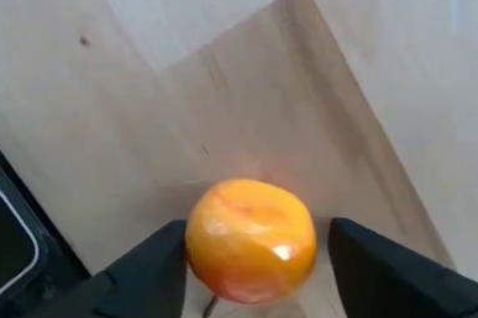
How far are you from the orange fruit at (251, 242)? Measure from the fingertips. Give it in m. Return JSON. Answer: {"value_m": 0.022}
